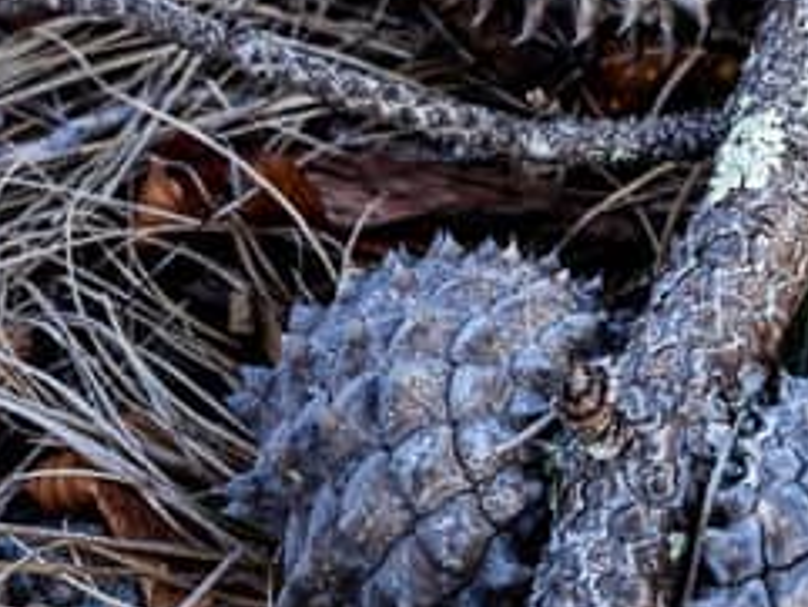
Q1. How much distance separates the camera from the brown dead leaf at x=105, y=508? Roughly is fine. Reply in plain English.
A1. From the viewpoint of this photo, the brown dead leaf at x=105, y=508 is 418 millimeters away.

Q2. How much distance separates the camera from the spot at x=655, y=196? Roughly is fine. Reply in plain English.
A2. The camera depth at the spot at x=655, y=196 is 436 millimeters.

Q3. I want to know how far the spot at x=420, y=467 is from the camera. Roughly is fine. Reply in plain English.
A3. The distance from the camera to the spot at x=420, y=467 is 364 millimeters.

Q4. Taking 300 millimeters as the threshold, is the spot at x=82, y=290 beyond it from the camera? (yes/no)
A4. yes

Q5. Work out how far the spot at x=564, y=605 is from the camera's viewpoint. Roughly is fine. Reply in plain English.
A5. The spot at x=564, y=605 has a depth from the camera of 351 millimeters.

